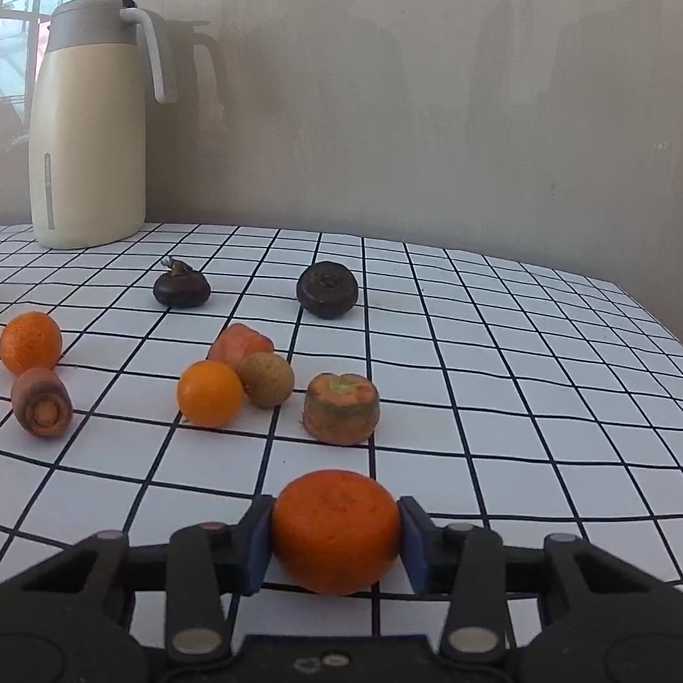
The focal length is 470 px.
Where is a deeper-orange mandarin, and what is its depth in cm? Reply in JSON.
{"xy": [336, 529], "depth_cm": 11.8}
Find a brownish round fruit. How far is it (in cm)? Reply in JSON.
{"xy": [267, 379], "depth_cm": 22.4}
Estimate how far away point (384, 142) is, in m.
0.481
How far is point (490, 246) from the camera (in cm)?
54.1
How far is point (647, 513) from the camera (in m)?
0.192
